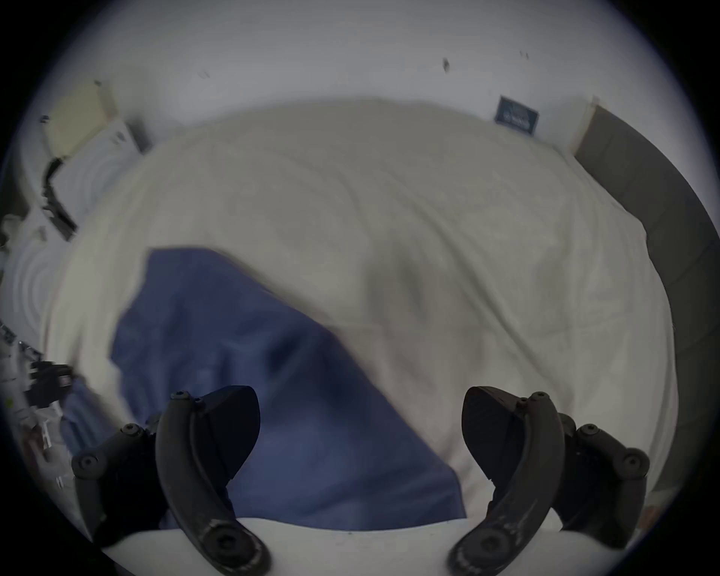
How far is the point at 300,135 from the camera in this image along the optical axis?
0.968 ft

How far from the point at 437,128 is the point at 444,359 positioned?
0.431 m

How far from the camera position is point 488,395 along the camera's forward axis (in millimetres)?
74

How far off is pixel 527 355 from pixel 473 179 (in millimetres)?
220

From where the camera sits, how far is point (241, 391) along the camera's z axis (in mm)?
79

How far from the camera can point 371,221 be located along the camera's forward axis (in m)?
0.185

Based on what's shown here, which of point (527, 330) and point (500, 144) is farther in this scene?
point (500, 144)

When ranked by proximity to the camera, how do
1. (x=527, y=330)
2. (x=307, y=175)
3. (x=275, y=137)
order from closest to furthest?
1. (x=527, y=330)
2. (x=307, y=175)
3. (x=275, y=137)

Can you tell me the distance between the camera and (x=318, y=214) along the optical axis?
190 millimetres

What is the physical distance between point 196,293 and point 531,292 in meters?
0.294

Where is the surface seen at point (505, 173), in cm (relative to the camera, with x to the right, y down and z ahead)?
(22.6, -17.8, 24.8)

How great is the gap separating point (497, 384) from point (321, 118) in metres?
0.510

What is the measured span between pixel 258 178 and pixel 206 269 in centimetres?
13.9

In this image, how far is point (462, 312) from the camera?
0.143m

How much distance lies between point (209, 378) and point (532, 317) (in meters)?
0.255

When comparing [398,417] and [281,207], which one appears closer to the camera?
[398,417]

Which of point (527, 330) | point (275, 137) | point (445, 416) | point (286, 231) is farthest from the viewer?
point (275, 137)

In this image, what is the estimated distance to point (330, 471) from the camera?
96 mm

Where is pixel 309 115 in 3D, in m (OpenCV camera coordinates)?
(-0.113, -0.390, 0.368)

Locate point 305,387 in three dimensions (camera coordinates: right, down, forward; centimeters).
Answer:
(-3.4, 6.1, 12.1)

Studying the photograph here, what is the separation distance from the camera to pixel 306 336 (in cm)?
13.3

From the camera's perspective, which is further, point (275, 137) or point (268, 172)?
point (275, 137)

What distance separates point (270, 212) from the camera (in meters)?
0.194
